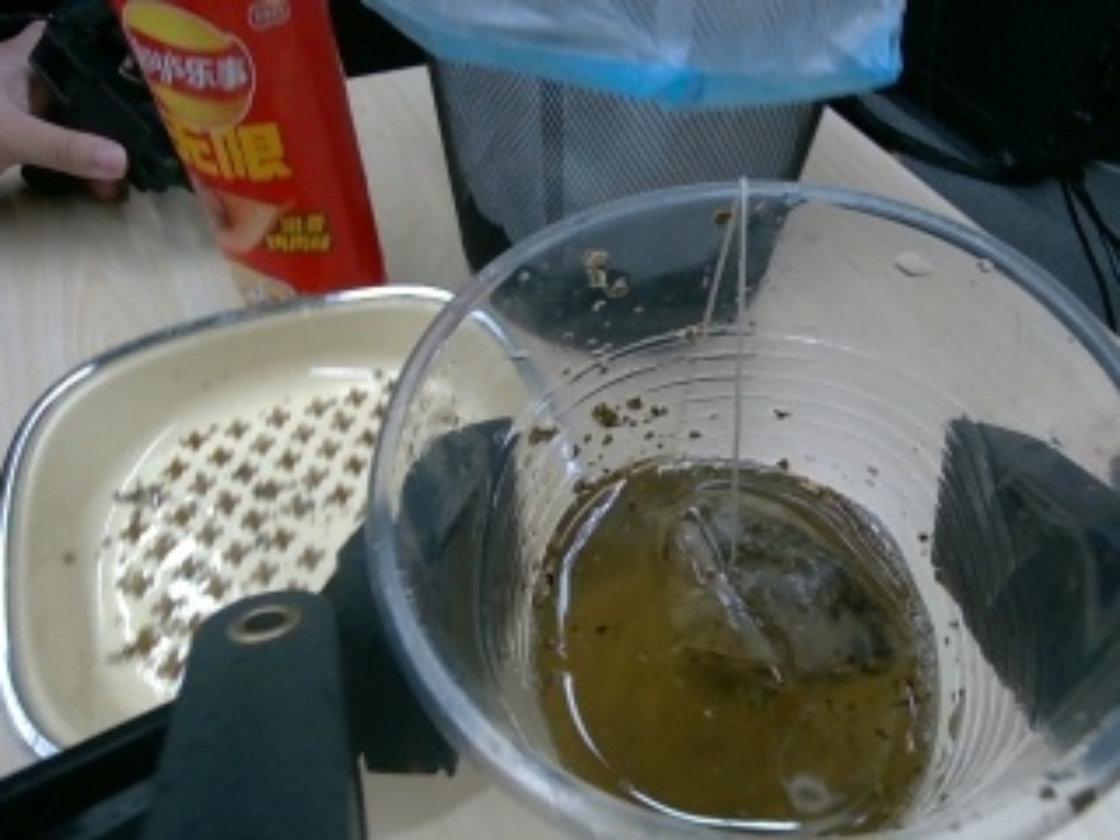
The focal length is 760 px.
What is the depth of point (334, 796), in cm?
5.1
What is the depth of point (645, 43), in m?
0.273
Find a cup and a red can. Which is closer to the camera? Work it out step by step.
Cup: pixel (792, 330), depth ~ 13.7 cm
Red can: pixel (236, 57), depth ~ 26.3 cm
Depths: 13.7 < 26.3
Closer: cup
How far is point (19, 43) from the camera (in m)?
0.390
